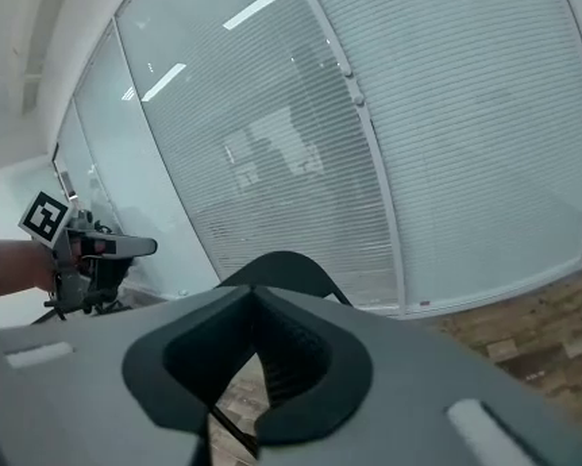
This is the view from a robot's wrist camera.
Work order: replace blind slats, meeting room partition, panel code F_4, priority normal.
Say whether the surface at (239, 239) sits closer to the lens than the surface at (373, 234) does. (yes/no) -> No
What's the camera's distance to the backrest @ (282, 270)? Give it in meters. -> Around 0.56 metres
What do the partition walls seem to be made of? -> They seem to be made of glass panels.
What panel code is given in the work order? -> The panel code is F_4.
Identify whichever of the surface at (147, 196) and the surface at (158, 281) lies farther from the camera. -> The surface at (158, 281)
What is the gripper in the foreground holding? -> Nothing
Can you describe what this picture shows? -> A gripper's dark jaws are in the foreground of a room with glass partition walls and blinds, while a person's arm at the left is next to another device with a black-and-white square marker.
